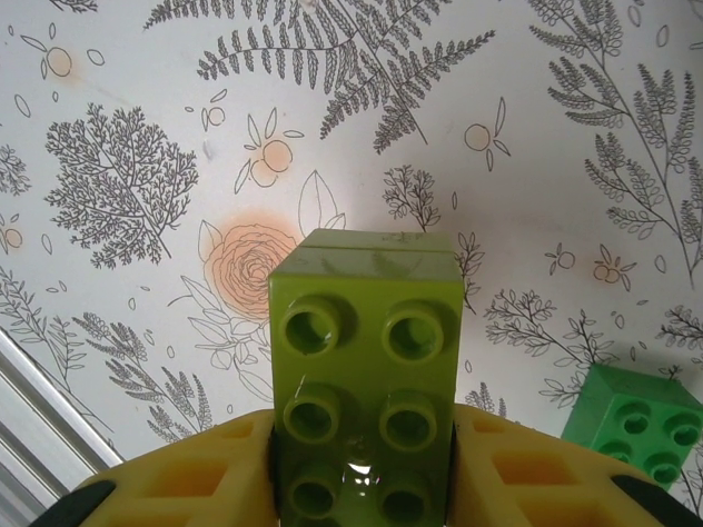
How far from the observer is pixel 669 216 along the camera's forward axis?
13.9 cm

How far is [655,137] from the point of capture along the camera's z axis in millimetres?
133

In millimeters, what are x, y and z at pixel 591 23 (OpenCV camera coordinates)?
(71, -71, 126)

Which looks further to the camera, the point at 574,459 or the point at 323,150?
the point at 323,150

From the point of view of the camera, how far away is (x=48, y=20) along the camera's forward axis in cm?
14.5

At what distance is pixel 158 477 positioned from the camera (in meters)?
0.07

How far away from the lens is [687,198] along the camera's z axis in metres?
0.14

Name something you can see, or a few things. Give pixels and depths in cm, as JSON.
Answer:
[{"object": "dark green brick", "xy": [635, 418], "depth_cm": 14.2}, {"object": "light green brick", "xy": [368, 364], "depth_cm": 7.7}]

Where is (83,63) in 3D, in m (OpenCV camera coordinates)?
(-0.092, -0.068, 0.148)

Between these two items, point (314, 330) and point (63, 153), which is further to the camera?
point (63, 153)

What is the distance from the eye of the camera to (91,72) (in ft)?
0.49

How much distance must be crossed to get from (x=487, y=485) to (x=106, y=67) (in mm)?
167

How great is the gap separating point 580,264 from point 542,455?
9.6 centimetres

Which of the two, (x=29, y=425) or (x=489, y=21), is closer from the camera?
(x=489, y=21)

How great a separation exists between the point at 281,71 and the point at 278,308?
9.5 centimetres

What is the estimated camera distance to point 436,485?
8.1cm

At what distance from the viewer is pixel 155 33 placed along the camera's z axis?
14.2 cm

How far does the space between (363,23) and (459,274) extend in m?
0.10
